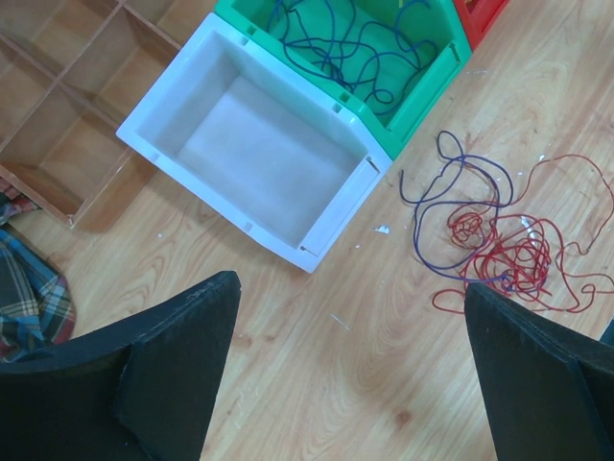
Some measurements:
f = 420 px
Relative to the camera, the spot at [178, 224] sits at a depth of 40.1 cm.
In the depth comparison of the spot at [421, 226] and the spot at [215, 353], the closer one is the spot at [215, 353].
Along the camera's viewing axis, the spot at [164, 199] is 40.3 cm out.
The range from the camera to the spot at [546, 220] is 36.6 cm.
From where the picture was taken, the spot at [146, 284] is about 40.0 cm away.
